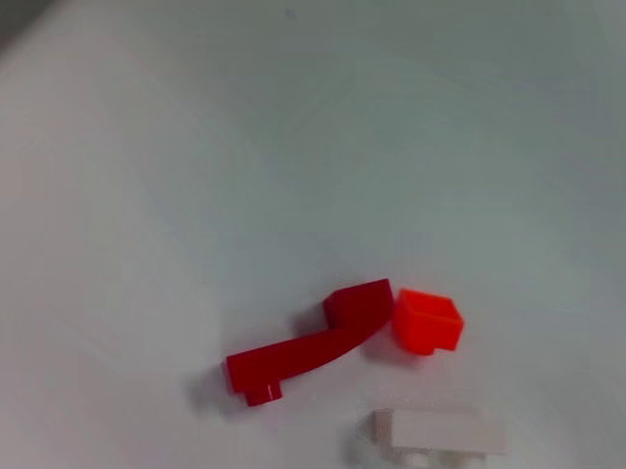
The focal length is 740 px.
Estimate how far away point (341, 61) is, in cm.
22.9
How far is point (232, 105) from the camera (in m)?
0.22
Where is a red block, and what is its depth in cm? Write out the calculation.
Location: (359, 310)
Edges: (233, 390), (391, 293)
Apparent size = √((391 - 233)² + (390 - 293)²) = 185 px
Actual size ≈ 4.8 cm
Distance from the camera = focal length · actual size / apparent size = 740 · 4.8 / 185 = 19.2 cm
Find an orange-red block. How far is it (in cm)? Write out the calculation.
Location: (426, 320)
Edges: (393, 318), (460, 331)
Apparent size = √((460 - 393)² + (331 - 318)²) = 68 px
Actual size ≈ 1.9 cm
Distance from the camera = focal length · actual size / apparent size = 740 · 1.9 / 68 = 20.7 cm
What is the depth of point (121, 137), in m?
0.21
